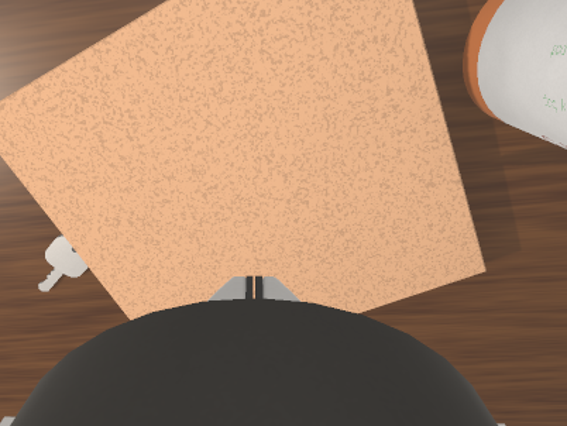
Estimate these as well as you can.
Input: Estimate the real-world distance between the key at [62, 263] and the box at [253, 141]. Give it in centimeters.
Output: ~14.5 centimeters
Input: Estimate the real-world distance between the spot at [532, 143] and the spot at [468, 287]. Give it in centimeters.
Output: ~9.0 centimeters
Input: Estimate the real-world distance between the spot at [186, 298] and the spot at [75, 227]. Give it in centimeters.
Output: ~7.2 centimeters
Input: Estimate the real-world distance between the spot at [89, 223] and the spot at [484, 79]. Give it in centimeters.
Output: ~19.8 centimeters
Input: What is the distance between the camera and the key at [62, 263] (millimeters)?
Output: 229 millimeters, roughly.
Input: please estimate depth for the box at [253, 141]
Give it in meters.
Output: That's 0.182 meters.
